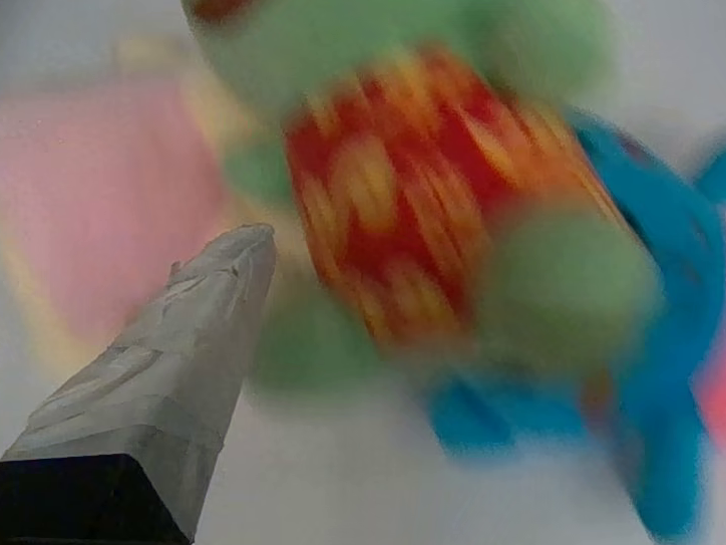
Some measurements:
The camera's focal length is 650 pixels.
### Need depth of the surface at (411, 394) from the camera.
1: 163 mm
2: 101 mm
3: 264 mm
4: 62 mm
3

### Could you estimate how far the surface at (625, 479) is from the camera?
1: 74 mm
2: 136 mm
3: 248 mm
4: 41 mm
3

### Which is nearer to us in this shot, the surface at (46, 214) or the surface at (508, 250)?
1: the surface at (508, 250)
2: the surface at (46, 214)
1

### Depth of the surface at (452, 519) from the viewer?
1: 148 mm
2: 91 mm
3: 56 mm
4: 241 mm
4

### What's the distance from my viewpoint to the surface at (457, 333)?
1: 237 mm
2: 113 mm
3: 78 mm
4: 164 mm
4

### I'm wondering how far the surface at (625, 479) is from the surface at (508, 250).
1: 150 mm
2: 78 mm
1

